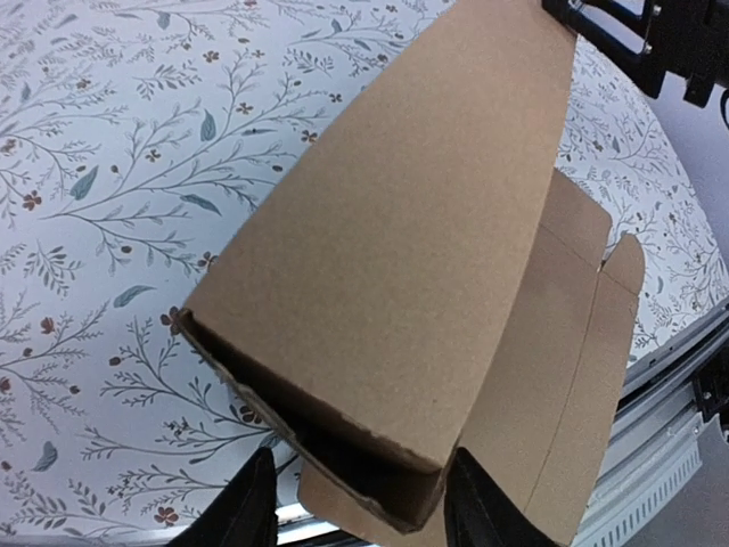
Seen from the wrist camera, the box located at <353, 310> sits off the gripper axis vertically, at 0.045 m up.
To bring the tool in line with the cardboard located at <538, 426>, nudge it right.
The arm's lateral step to align the jaws with the box located at <353, 310> is 0.002 m left.
Along the gripper's pointing direction, the box located at <353, 310> lies ahead of the fingertips by 0.007 m.
